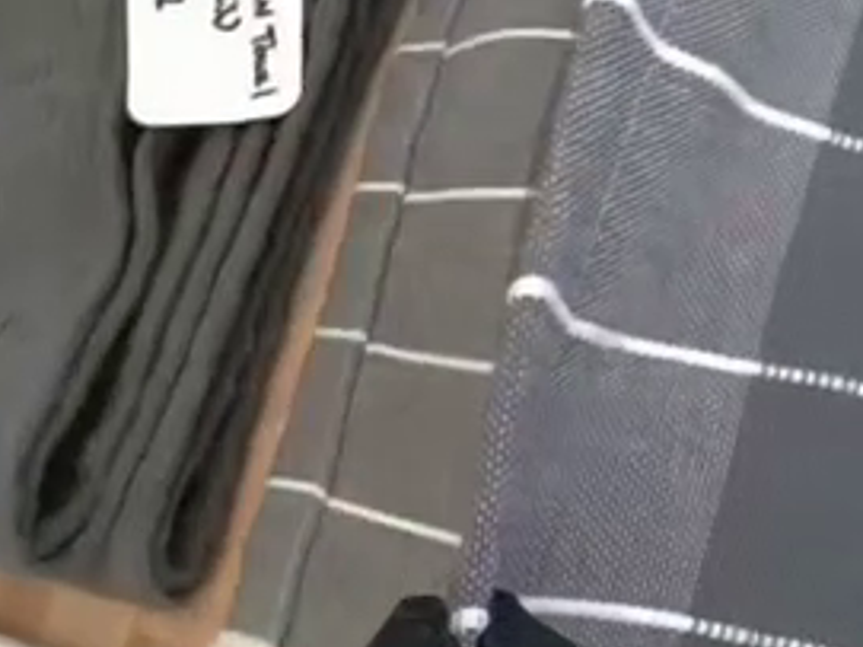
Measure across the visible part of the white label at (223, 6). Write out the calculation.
Actual size ~ 3.4 cm
Endpoints: (128, 6), (300, 6)
Apparent size = 300 - 128 = 172 px
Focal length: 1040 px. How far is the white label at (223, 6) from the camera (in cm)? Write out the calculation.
Distance from the camera = focal length * actual size / apparent size = 1040 * 3.4 / 172 = 20.6 cm
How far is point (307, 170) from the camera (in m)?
0.20
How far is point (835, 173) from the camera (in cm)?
16.1
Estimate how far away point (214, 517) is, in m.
0.20
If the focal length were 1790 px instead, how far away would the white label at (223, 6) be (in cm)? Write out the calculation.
Distance from the camera = focal length * actual size / apparent size = 1790 * 3.4 / 172 = 35.4 cm
